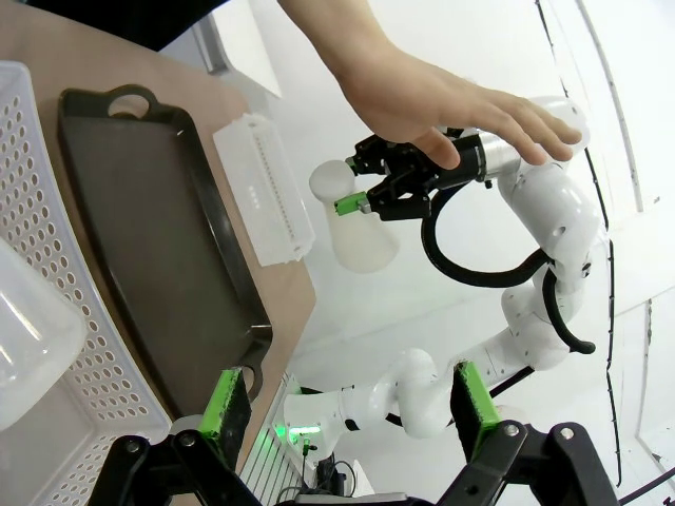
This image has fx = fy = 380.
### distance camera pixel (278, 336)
673 mm, roughly.

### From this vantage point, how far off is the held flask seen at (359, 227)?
Roughly 478 mm.

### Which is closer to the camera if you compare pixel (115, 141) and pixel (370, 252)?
Going with pixel (115, 141).

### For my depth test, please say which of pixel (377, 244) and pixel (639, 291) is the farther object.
Pixel (639, 291) lies farther out.

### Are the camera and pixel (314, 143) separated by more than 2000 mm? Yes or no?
No

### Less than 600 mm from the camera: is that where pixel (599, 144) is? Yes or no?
No

